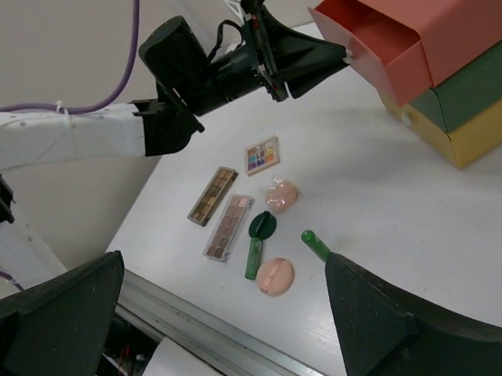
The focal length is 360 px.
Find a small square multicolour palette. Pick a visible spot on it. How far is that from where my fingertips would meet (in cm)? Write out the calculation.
Where the fingertips would meet: pixel (222, 261), depth ~ 14.9 cm
Small square multicolour palette: pixel (261, 156), depth ~ 69.5 cm
Forward = object depth - fingertip depth = 69.5 - 14.9 = 54.6 cm
Right of the fingertips ~ 5.4 cm
Down from the fingertips ~ -13.3 cm
Total distance = sqrt(forward**2 + right**2 + down**2) = sqrt(54.6**2 + 5.4**2 + (-13.3)**2) = 56.5 cm
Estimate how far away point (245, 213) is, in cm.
64.4
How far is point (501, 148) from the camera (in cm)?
43.6
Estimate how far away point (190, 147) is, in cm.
87.4
